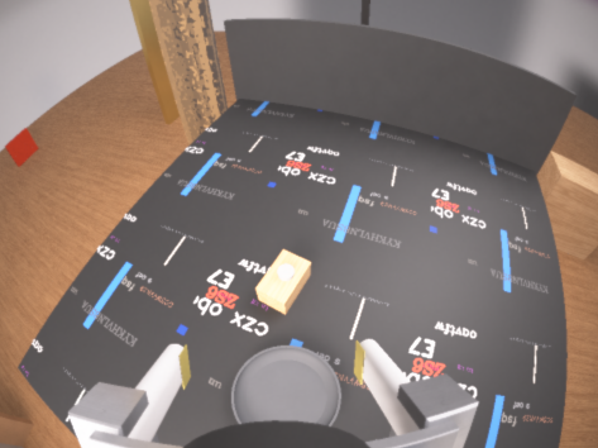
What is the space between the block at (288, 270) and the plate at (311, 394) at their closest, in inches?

2.1 inches

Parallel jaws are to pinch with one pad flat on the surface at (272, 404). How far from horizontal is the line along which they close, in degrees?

90 degrees

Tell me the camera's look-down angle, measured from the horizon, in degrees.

51 degrees

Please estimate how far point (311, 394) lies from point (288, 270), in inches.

6.8 inches

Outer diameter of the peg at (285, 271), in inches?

0.9 inches

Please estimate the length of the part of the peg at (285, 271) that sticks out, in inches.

0.3 inches

